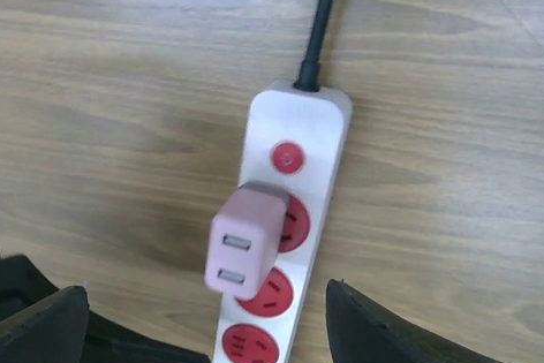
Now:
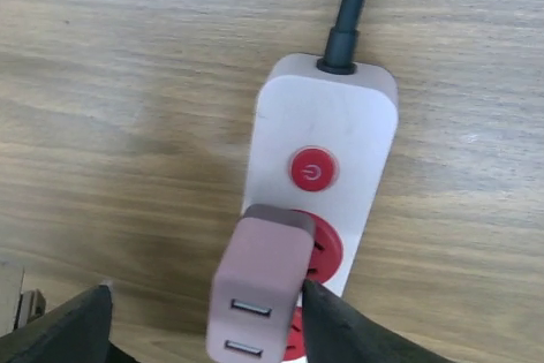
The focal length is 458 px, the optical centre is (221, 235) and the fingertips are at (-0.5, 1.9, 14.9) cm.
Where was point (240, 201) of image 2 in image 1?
[237, 181]
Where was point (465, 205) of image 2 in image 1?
[406, 195]
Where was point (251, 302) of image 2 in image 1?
[237, 238]
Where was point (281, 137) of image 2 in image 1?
[266, 133]
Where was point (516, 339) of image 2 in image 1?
[455, 311]
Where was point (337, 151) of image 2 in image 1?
[304, 145]
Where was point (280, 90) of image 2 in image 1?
[266, 100]
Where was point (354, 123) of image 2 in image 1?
[315, 125]
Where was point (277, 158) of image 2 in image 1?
[263, 148]
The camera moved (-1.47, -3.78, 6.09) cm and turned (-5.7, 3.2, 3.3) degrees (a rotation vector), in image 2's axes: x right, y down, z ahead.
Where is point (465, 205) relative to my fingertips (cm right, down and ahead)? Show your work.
Match in image 1: (406, 195)
Lens distortion: small
Without the rotation = (406, 195) rotated by (5.7, -3.2, -3.3) degrees = (375, 140)
Shift in x = 375 - 465 = -90 px
Pixels from centre = 375 - 221 = 154 px
Depth = (focal length * move right - pixels from centre * move ahead) / shift = (458 * (-1.47) - 154 * 6.09) / (-90) = (-673.26 - 937.86) / (-90) = -1611.12 / (-90) = 17.9 cm
Right of the camera = (x - centre x) * depth / focal length = (465 - 221) * 17.9 / 458 = 9.5 cm
Down from the camera = (y - centre y) * depth / focal length = (205 - 235) * 17.9 / 458 = -1.2 cm
Offset = (right, down, depth) - fingertips = (9.5, -1.2, 17.9) - (-0.5, 1.9, 14.9) = (10.0, -3.1, 3.0) cm
Would the fingertips close on that exact spot? no
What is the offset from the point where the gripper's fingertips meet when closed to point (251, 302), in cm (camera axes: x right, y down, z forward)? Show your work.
Match in image 1: (237, 238)
Lens distortion: small
Without the rotation = (237, 238) rotated by (5.7, -3.2, -3.3) degrees = (210, 192)
Shift in y = 192 - 302 = -110 px
Pixels from centre = 192 - 235 = -43 px
Depth = (focal length * move down - pixels from centre * move ahead) / shift = (458 * (-3.78) - (-43) * 6.09) / (-110) = (-1731.24 - (-261.87)) / (-110) = -1469.37 / (-110) = 13.4 cm
Right of the camera = (x - centre x) * depth / focal length = (251 - 221) * 13.4 / 458 = 0.9 cm
Down from the camera = (y - centre y) * depth / focal length = (302 - 235) * 13.4 / 458 = 2.0 cm
Offset = (right, down, depth) - fingertips = (0.9, 2.0, 13.4) - (-0.5, 1.9, 14.9) = (1.4, 0.1, -1.5) cm
Would the fingertips close on that exact spot? maybe
